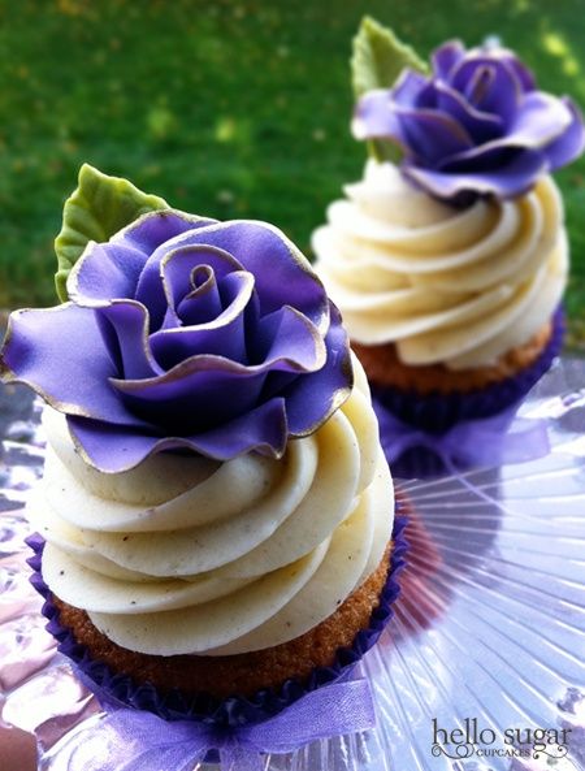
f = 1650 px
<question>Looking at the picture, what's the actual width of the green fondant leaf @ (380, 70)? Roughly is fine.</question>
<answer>It's about 21 mm across.</answer>
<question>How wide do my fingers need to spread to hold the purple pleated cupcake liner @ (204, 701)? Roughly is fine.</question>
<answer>About 57 mm.</answer>
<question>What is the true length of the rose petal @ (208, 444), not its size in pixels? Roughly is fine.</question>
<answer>around 36 mm</answer>
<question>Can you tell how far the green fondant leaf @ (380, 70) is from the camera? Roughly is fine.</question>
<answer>444 mm from the camera.</answer>
